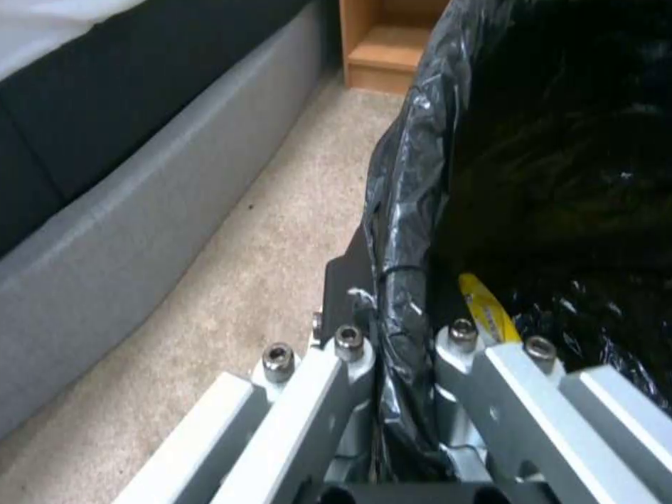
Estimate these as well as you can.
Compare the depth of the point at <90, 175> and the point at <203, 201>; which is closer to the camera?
The point at <90, 175>.
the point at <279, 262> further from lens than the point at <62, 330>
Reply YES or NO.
YES.
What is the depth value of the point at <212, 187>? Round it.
62 cm.
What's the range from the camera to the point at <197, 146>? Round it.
56 cm.
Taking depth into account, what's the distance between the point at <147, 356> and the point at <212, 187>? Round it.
24 cm.
